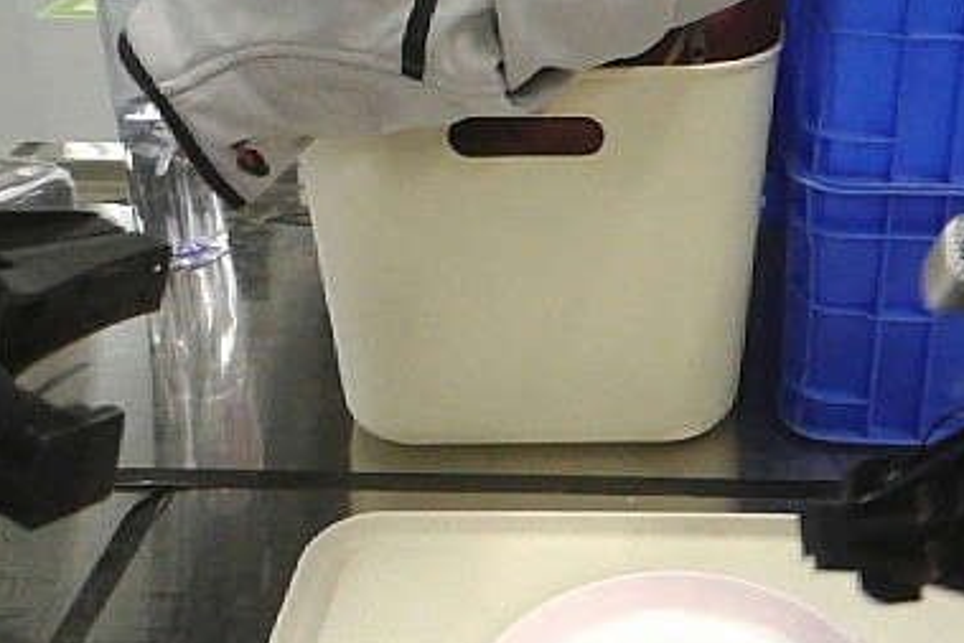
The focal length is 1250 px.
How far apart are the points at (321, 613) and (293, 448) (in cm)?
14.2
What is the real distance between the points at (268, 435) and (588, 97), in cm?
29.3
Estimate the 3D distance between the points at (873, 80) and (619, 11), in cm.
15.9
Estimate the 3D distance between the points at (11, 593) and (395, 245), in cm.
25.1
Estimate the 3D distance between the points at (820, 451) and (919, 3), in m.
0.259
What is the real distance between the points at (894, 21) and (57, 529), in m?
0.500
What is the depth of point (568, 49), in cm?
52.1
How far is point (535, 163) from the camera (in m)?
0.625
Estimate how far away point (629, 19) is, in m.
0.523
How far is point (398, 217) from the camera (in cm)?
63.1
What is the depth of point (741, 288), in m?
0.674
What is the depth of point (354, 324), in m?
0.672
